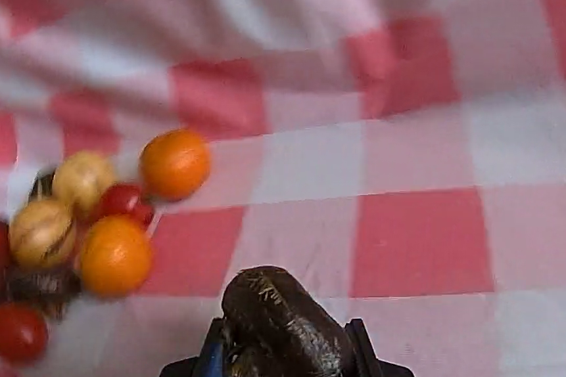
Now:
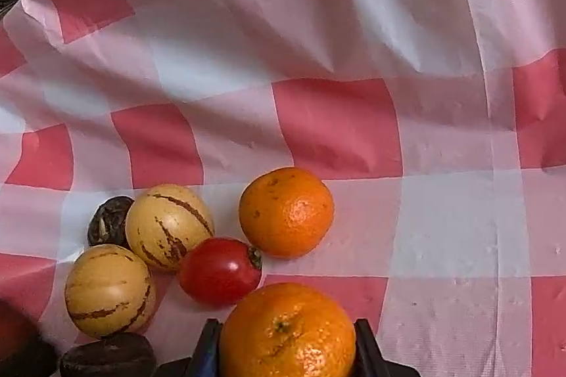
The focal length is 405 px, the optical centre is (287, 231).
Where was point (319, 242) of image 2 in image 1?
[200, 184]
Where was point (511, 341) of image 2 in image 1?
[338, 241]
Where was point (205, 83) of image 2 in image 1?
[118, 70]
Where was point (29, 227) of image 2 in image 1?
out of view
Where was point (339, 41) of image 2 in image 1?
[212, 31]
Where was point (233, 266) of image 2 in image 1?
[131, 205]
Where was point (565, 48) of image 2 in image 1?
[394, 20]
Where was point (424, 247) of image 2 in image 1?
[279, 182]
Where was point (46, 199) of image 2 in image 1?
out of view
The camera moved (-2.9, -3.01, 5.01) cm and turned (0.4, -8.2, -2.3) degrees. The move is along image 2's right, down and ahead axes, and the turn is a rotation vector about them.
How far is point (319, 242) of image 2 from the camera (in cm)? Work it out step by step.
Match in image 1: (200, 184)
Lens distortion: small
With the camera's turn undone = (200, 184) rotated by (-0.4, 8.2, 2.3) degrees = (261, 186)
Parallax in x = 261 − 319 = -58 px
Pixels from centre = 261 − 287 = -26 px
Depth = (focal length × move right − pixels from centre × move ahead) / parallax = (405 × (-2.9) − (-26) × 5.01) / (-58) = (-1174.5 − (-130.26)) / (-58) = -1044.24 / (-58) = 18.0 cm
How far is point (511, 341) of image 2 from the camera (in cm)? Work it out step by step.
Match in image 1: (338, 241)
Lens distortion: too large to triangulate
Depth by eye ≈ 11.7 cm
